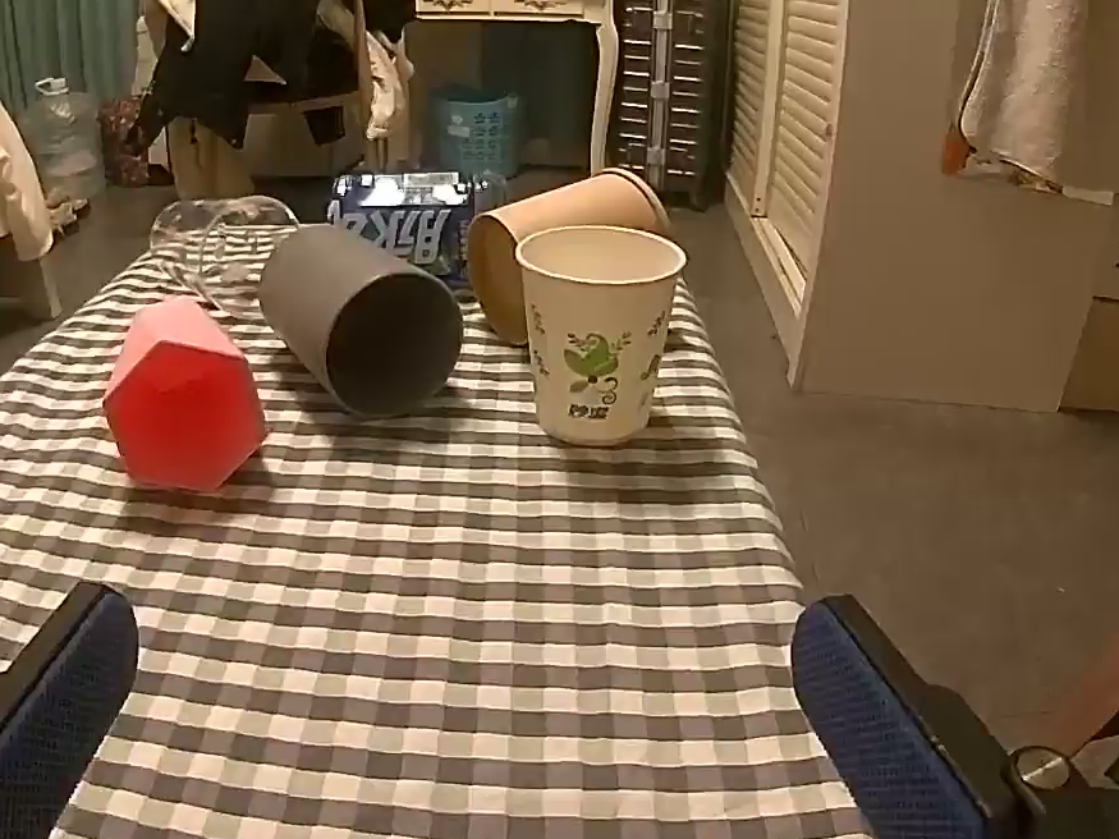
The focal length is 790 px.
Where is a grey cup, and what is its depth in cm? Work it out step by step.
Location: (407, 347)
Endpoints: (285, 238), (436, 389)
Apparent span = √((436 − 285)² + (389 − 238)²) = 214 px
Actual span ≈ 10.8 cm
Depth = focal length × actual span / apparent span = 790 × 10.8 / 214 = 39.9 cm
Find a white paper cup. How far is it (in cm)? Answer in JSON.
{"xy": [599, 289], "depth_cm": 29.8}
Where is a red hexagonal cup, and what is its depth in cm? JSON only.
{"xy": [180, 393], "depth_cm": 29.3}
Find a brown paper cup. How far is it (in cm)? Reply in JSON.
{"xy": [613, 197], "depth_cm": 41.4}
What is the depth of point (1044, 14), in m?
0.918
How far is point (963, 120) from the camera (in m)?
1.075
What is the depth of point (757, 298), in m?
1.761
